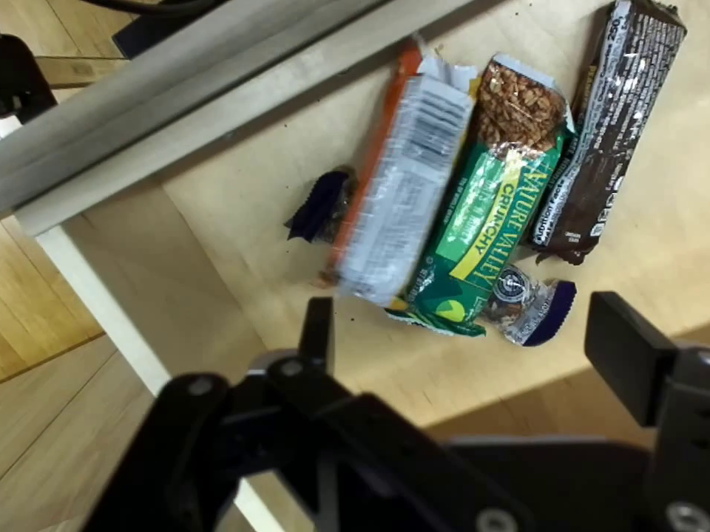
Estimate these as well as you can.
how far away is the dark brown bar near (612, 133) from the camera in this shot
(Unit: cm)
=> approx. 24 centimetres
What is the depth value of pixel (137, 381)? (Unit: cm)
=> approx. 72 centimetres
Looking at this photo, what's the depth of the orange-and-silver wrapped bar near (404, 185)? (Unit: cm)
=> approx. 24 centimetres
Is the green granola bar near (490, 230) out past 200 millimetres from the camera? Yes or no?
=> yes
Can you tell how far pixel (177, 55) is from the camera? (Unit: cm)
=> approx. 17 centimetres
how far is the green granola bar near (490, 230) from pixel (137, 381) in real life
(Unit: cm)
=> approx. 61 centimetres
